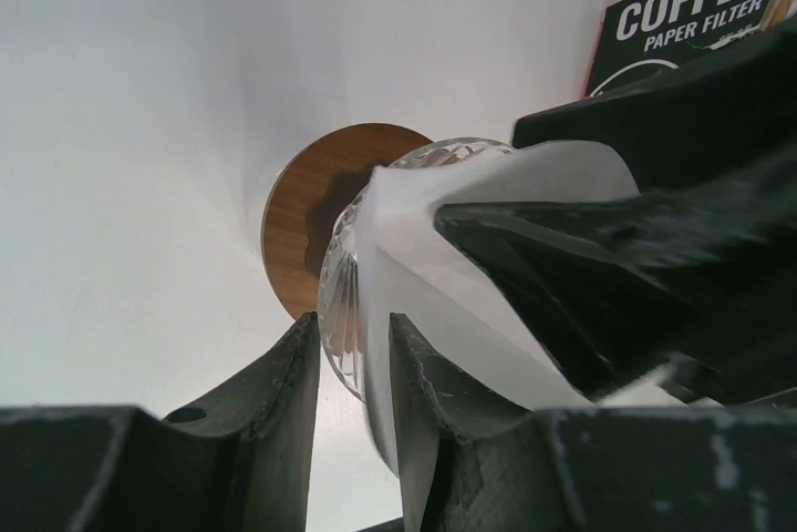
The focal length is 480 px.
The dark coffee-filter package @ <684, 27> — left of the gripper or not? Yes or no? No.
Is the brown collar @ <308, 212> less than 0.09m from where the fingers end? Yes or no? Yes.
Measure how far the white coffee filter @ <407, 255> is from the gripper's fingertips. Approximately 2.8cm.
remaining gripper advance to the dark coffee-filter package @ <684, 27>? Approximately 25.3cm.
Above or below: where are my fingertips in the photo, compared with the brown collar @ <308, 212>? Below.
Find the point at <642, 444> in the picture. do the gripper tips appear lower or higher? Higher.
